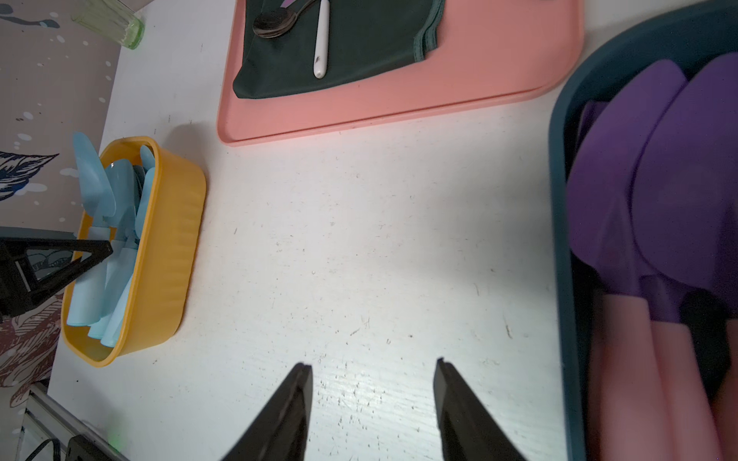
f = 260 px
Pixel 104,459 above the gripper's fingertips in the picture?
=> no
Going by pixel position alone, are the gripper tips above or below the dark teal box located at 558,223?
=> below
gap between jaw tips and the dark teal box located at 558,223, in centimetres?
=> 10.5 cm
